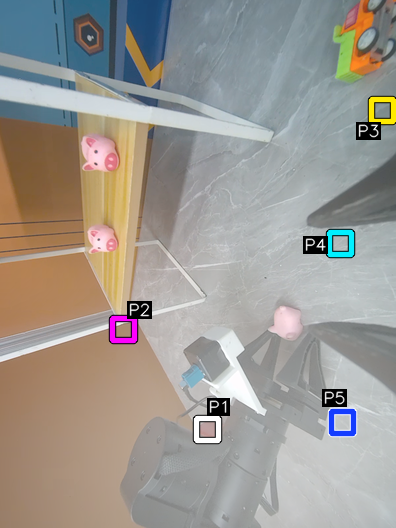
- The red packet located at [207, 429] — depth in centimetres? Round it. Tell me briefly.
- Looks like 47 cm.
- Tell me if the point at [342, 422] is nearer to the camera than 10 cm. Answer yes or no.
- no
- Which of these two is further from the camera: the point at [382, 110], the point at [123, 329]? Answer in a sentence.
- It's the point at [123, 329].
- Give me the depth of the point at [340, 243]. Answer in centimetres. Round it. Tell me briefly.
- Close to 24 cm.
